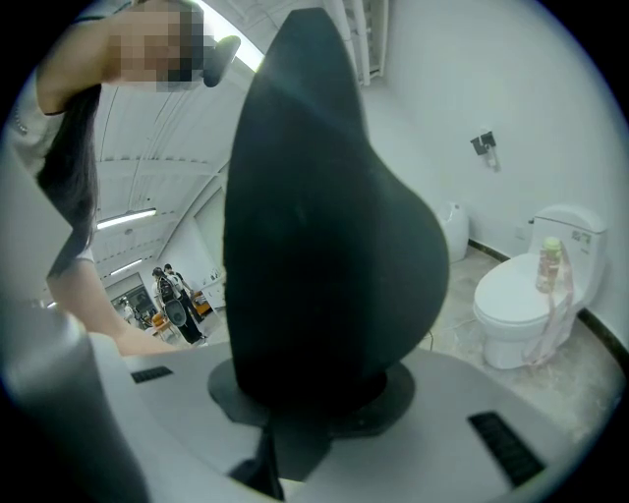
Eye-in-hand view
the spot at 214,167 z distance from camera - 7 ft
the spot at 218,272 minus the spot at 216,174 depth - 3 ft
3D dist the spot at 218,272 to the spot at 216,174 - 8 ft
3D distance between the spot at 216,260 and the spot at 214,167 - 7 ft
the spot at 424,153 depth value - 5 ft
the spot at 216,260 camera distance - 11 ft
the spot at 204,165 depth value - 7 ft
